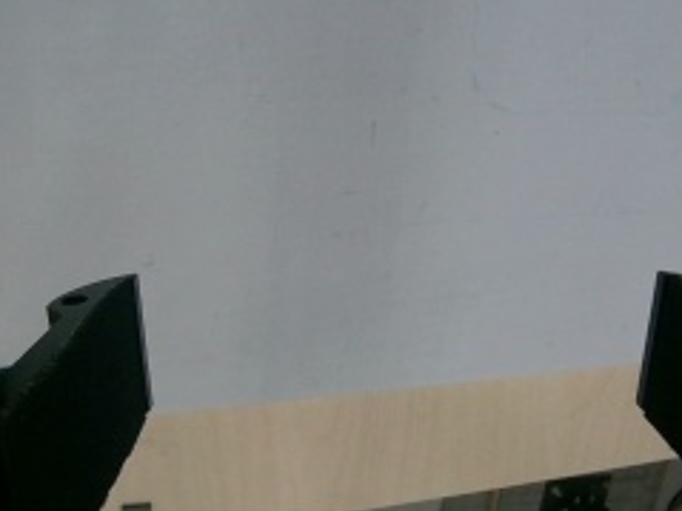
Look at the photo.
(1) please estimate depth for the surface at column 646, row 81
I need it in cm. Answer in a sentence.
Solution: In this image, the depth of the surface at column 646, row 81 is roughly 42.7 centimetres.
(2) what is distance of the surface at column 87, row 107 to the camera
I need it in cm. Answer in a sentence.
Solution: The depth of the surface at column 87, row 107 is 33.6 centimetres.
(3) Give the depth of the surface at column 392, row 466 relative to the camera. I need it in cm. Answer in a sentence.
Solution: Seen from the camera, the surface at column 392, row 466 lies at a depth of 48.9 centimetres.
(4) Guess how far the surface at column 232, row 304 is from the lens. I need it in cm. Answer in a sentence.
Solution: From the viewpoint of this photo, the surface at column 232, row 304 is 39.1 centimetres away.
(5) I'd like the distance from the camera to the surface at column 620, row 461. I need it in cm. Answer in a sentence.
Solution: Along the camera's viewing axis, the surface at column 620, row 461 is 55.7 centimetres out.
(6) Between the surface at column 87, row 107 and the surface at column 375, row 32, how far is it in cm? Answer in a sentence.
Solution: The actual distance between the surface at column 375, row 32 and the surface at column 87, row 107 is close to 16.9 centimetres.
